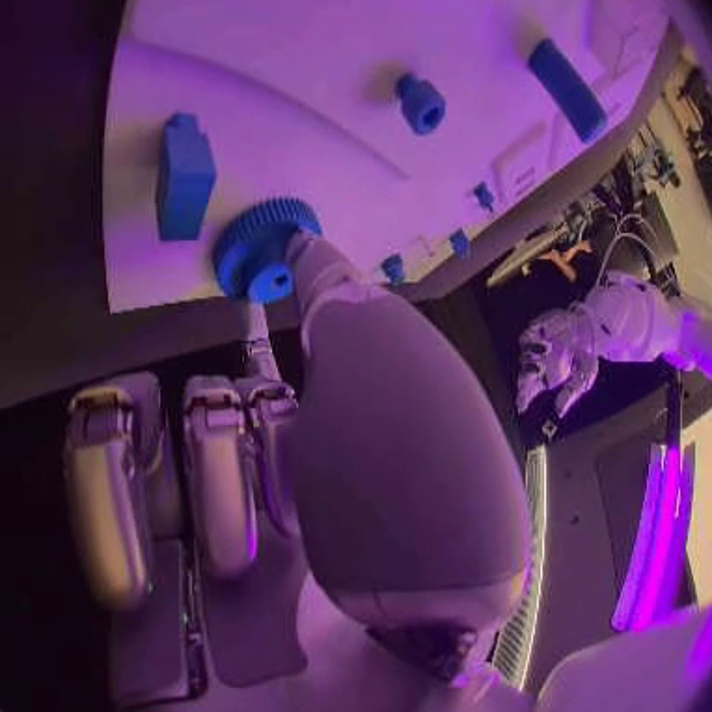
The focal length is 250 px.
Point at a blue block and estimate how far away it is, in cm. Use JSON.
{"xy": [187, 179], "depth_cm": 5.3}
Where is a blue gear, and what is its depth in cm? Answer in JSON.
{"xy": [248, 258], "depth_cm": 12.5}
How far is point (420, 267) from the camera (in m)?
0.32
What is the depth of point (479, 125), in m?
0.10
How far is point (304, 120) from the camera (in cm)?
7.6
